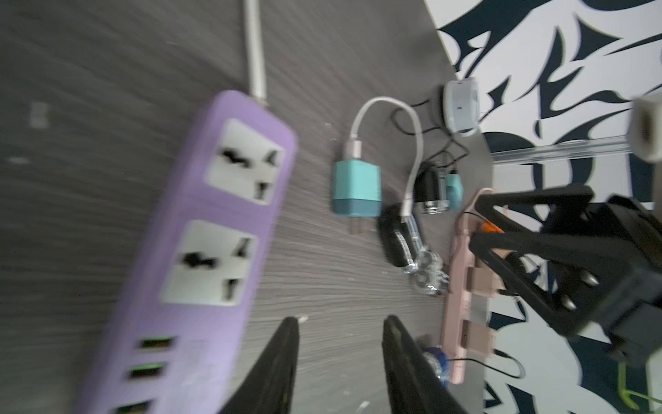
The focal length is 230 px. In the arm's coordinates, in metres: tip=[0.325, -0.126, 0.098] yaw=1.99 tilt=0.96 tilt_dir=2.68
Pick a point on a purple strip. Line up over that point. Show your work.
Purple strip: pixel (200, 250)
Where the gripper would land: (244, 290)
Error right in the image ~ -0.037 m
Error up in the image ~ 0.031 m
Image right, in the arm's axes = (cos(yaw), sin(yaw)) = (cos(1.99), sin(1.99)) = (-0.407, 0.913)
Image up, in the arm's axes = (-sin(yaw), cos(yaw)) = (-0.913, -0.407)
Move = error right * image right + error up * image up = -0.037 * (-0.407, 0.913) + 0.031 * (-0.913, -0.407) = (-0.013, -0.046) m
New position = tip + move = (0.325, -0.126) + (-0.013, -0.046) = (0.312, -0.172) m
Length of the move = sqrt((-0.013)**2 + (-0.046)**2) = 0.048 m
Lined up before moving (within 0.02 m)? 0.048 >= 0.02, so no
